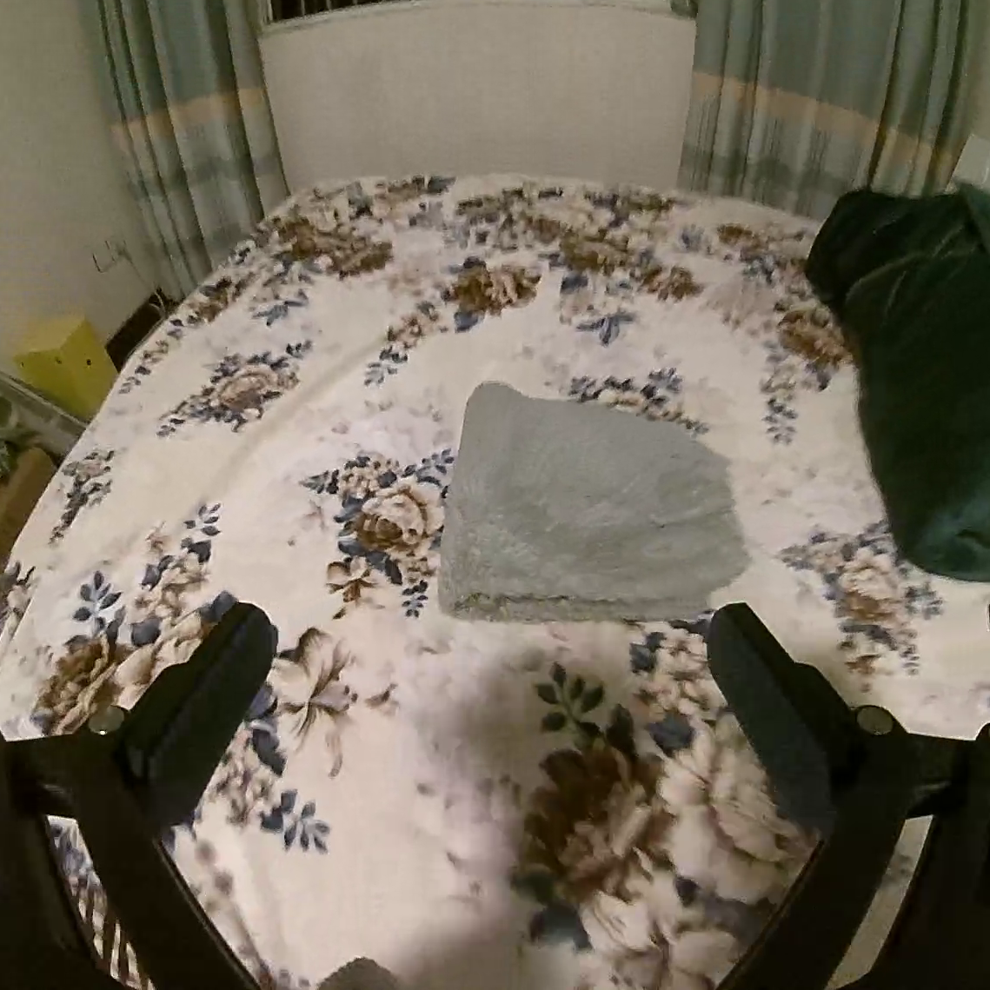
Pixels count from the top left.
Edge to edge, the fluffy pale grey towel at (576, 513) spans 0.318 m.
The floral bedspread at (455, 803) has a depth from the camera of 0.353 m.
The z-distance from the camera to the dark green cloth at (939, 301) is 0.538 m.
